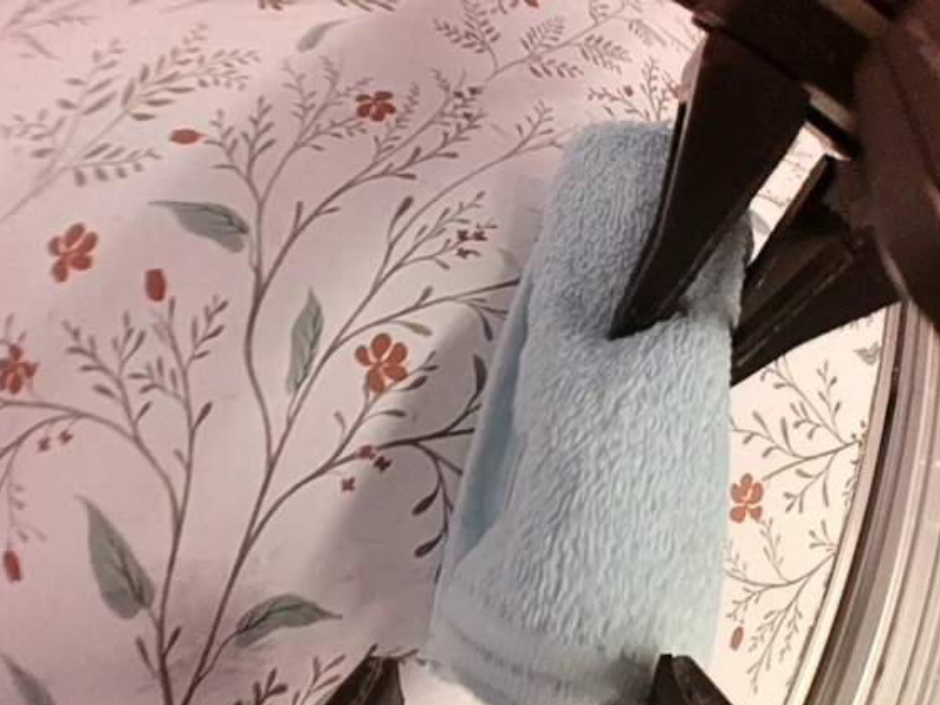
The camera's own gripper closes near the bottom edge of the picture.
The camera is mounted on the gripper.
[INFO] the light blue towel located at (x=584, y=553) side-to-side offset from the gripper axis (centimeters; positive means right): +1.0
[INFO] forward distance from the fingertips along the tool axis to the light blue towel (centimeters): 1.4
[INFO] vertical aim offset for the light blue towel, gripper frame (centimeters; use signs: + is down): -1.9
